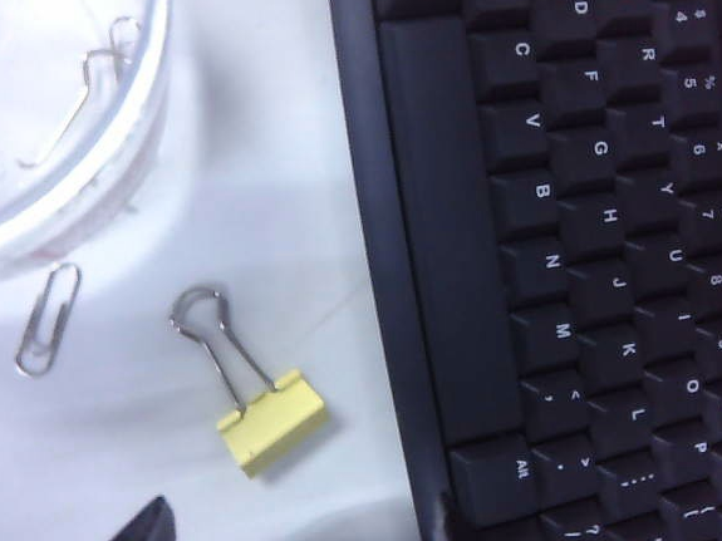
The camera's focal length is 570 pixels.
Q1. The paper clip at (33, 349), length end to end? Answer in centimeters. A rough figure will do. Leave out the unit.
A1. 3

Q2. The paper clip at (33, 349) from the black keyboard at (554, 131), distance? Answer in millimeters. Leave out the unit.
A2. 145

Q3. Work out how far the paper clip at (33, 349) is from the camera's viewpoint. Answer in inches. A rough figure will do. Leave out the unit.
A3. 5

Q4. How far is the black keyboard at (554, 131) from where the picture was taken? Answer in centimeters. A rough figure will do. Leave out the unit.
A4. 16

